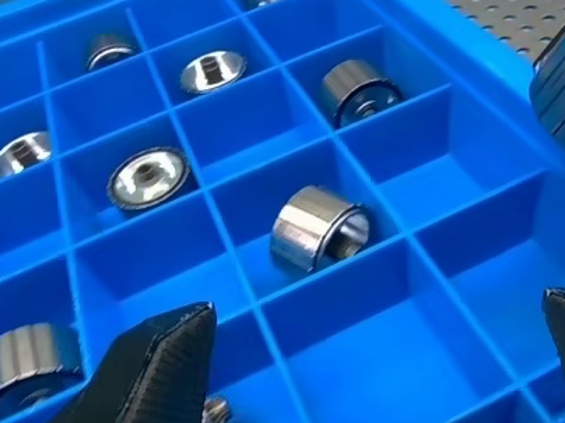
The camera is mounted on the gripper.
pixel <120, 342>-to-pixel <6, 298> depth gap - 10.8 cm.
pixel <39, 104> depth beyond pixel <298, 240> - 7.4 cm.
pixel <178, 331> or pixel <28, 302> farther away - Pixel <28, 302>.
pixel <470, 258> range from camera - 19.1 cm.
